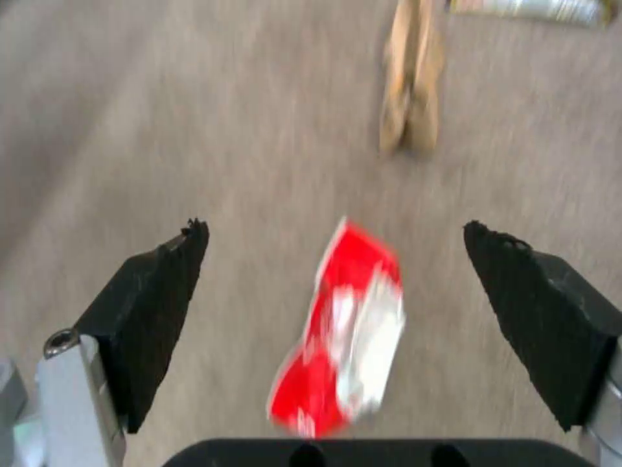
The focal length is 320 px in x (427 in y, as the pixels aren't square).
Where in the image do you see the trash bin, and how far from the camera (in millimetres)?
This photo doesn't show any trash bin.

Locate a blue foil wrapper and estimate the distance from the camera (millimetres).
No blue foil wrapper in view, so I can't say.

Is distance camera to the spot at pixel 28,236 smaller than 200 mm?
no

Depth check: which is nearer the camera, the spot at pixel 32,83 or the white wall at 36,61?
The camera can't see the white wall from here.

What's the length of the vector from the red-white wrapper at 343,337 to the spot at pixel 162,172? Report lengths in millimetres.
288 mm

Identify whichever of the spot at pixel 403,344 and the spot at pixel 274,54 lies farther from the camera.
the spot at pixel 274,54

